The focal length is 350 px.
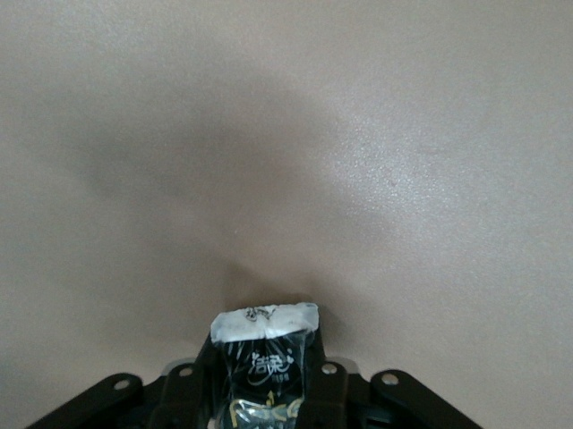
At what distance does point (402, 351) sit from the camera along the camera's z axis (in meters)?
0.157

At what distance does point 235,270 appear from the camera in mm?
152

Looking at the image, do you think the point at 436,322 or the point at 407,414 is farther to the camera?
the point at 436,322

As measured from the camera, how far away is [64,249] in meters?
0.152

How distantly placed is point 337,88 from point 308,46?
0.064ft

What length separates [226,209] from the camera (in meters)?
0.148

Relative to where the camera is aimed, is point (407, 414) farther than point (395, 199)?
No

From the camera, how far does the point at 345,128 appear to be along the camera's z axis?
0.141 metres

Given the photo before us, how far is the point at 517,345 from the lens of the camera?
155 mm

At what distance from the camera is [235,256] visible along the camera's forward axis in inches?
5.95

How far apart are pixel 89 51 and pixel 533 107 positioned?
0.180 meters

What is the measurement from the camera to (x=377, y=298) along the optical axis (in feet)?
0.501

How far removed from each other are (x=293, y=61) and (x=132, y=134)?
72mm

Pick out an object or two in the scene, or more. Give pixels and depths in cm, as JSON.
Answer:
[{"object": "black wrapper", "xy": [266, 370], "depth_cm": 12.7}]

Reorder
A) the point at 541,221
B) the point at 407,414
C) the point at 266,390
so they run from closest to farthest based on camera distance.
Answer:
the point at 407,414, the point at 266,390, the point at 541,221

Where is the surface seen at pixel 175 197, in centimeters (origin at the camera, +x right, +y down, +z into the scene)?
(-4.8, -0.8, 14.7)

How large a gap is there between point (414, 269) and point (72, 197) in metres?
0.151

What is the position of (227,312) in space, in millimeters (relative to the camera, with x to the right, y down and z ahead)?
(-25, 39, 140)
